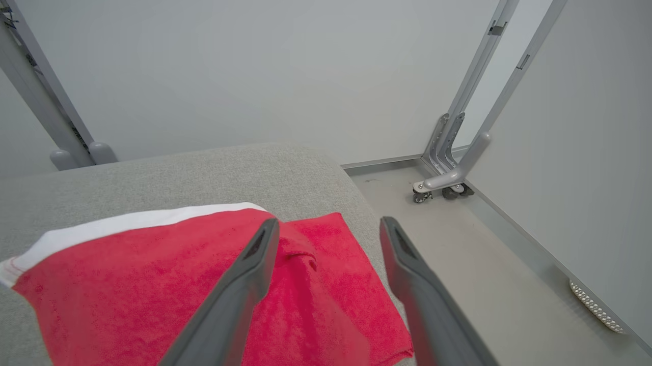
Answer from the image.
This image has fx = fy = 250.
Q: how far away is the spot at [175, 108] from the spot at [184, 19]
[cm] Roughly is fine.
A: 19 cm.
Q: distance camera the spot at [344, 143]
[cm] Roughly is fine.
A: 79 cm.
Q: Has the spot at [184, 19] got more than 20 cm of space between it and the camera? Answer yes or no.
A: Yes.
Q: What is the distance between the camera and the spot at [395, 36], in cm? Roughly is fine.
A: 59 cm.
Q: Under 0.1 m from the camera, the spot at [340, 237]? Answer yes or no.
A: No.
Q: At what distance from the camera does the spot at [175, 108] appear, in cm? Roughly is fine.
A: 55 cm.
